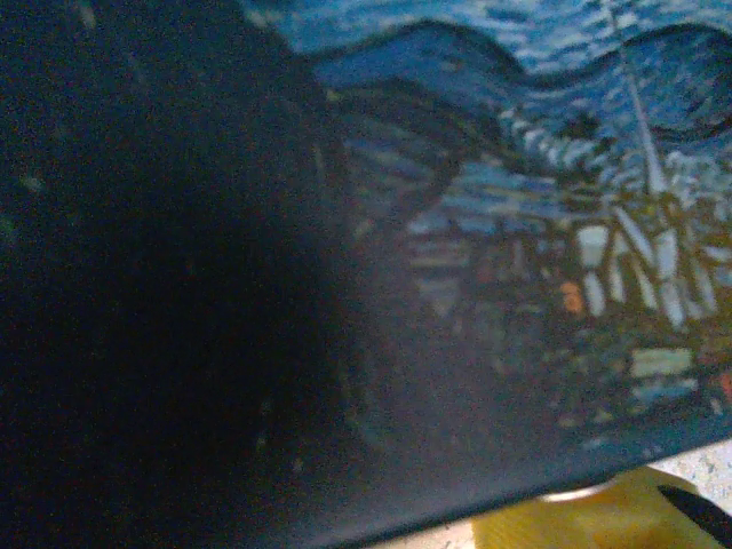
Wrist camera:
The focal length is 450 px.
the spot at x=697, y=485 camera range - 5.6 in
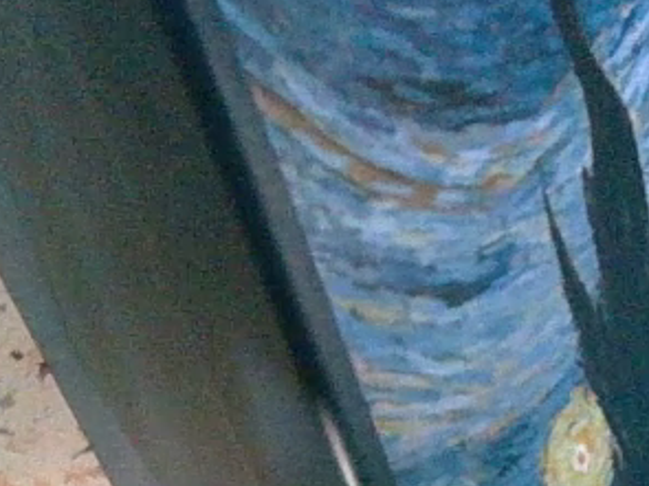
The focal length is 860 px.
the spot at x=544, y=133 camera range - 2.5 in
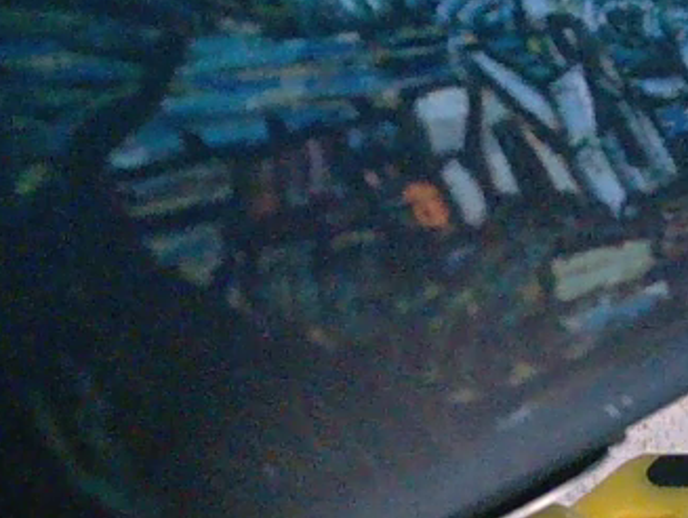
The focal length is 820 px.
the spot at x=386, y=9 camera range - 2.5 in
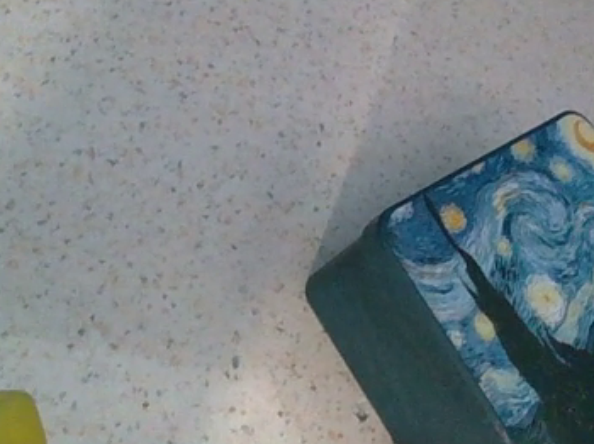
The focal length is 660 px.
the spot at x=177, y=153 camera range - 12.7 in
